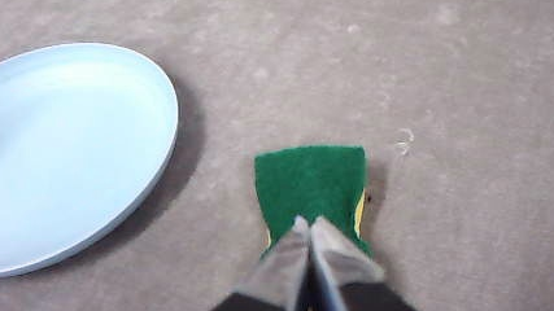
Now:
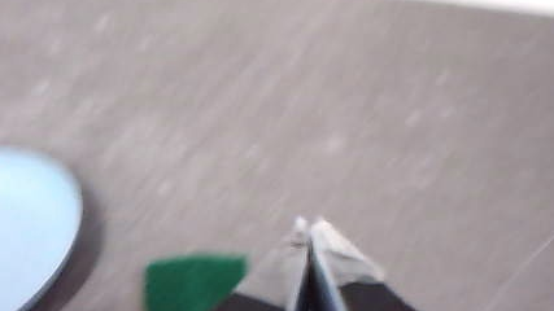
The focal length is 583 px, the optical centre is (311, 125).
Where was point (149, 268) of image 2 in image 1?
[257, 161]
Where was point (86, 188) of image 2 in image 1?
[179, 77]
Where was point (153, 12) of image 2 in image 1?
out of view
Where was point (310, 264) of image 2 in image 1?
on the gripper
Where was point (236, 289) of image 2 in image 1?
on the gripper
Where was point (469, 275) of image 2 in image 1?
out of view
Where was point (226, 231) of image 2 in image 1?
[334, 118]
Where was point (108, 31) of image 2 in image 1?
out of view
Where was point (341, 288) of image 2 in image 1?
on the gripper
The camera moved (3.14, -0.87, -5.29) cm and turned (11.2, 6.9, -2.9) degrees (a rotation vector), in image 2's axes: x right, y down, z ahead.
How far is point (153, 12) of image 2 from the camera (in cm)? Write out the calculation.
In image 1: out of view, so can't triangulate
Depth by eye ≈ 75.2 cm
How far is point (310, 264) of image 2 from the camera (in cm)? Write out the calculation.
In image 1: it moves with the camera, so can't triangulate
Depth by eye ≈ 11.2 cm
